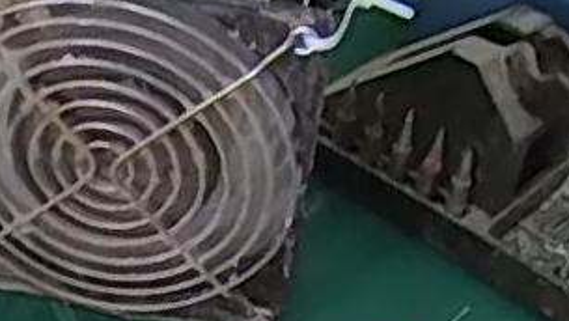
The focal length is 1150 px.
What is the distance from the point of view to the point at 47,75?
12.72 inches

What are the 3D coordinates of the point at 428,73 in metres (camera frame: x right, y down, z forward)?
(0.049, -0.029, 0.401)

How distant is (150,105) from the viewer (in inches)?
12.71

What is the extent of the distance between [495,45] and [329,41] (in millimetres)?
108

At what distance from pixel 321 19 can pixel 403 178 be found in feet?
0.426

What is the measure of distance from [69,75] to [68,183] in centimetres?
3.8

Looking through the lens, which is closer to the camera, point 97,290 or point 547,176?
point 97,290

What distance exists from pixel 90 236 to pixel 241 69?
0.080 meters

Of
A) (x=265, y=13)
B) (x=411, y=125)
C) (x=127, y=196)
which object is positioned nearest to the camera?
(x=265, y=13)

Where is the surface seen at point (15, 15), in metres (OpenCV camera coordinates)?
(-0.073, -0.039, 0.310)

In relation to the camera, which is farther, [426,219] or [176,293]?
[426,219]

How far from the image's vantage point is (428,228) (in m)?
0.419

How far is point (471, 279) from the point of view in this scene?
1.340 feet

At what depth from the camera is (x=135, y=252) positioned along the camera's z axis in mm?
356

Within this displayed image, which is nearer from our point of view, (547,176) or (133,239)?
(133,239)

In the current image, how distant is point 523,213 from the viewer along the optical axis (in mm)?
420

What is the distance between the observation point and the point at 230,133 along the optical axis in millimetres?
323

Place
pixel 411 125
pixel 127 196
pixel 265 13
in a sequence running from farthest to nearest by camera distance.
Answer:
pixel 411 125 > pixel 127 196 > pixel 265 13

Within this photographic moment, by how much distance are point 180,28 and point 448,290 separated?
0.149 metres

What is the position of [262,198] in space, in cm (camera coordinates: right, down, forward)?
(-0.7, 1.1, 33.4)

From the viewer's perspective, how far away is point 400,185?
1.381ft

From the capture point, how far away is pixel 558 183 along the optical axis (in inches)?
17.45
